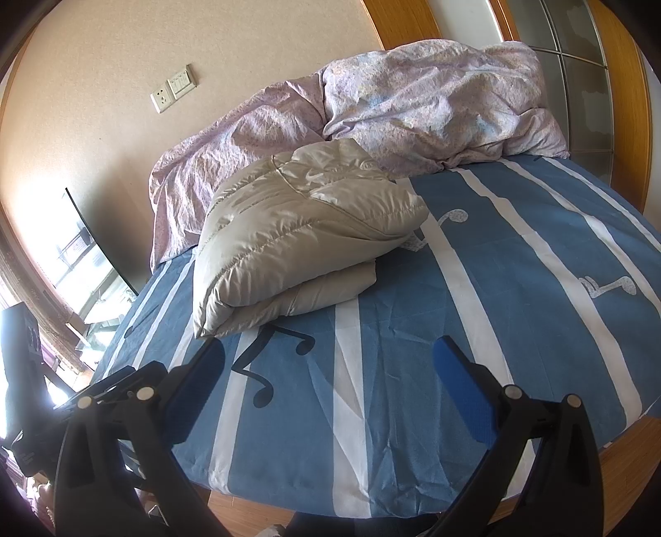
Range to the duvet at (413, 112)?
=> 17 inches
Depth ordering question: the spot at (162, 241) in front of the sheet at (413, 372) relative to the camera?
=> No
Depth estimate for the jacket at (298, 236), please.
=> 10 inches
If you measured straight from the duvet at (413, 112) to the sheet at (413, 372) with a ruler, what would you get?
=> 19 inches
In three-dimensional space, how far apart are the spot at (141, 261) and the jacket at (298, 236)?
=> 45 inches
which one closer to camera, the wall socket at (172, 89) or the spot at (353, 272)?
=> The spot at (353, 272)
